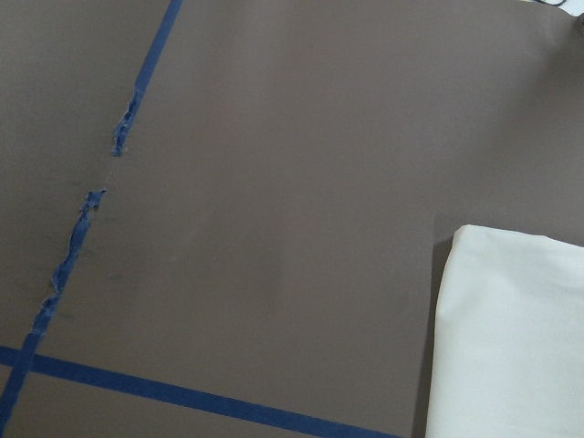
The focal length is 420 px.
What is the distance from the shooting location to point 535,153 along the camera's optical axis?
1.147 feet

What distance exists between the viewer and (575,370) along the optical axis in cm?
28.9

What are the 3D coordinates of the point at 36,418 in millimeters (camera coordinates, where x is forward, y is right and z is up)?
(243, -148, -113)

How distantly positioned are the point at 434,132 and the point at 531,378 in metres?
0.193

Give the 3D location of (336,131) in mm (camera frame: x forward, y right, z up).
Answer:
(334, 35, 71)

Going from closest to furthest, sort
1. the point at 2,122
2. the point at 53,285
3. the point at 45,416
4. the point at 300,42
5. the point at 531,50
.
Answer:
the point at 45,416, the point at 53,285, the point at 2,122, the point at 300,42, the point at 531,50

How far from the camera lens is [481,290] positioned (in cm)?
30.1

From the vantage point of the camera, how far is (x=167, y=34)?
0.348 metres

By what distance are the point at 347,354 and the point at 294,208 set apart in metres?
0.107

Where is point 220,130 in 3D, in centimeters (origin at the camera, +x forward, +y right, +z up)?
(32.3, -5.5, 7.0)

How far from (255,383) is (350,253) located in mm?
107

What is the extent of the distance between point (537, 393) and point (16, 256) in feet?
1.157

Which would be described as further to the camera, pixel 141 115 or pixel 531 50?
pixel 531 50

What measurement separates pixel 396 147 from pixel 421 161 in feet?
0.073

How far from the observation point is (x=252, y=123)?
12.92 inches

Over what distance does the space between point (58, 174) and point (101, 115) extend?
0.179 feet

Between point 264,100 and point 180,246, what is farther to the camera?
point 264,100

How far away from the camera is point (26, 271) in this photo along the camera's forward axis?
271mm

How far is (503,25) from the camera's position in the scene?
15.61 inches

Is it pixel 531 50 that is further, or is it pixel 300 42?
pixel 531 50

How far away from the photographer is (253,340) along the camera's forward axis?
0.892ft

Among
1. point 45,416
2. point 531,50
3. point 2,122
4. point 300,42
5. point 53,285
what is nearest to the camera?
point 45,416

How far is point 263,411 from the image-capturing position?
0.258 meters
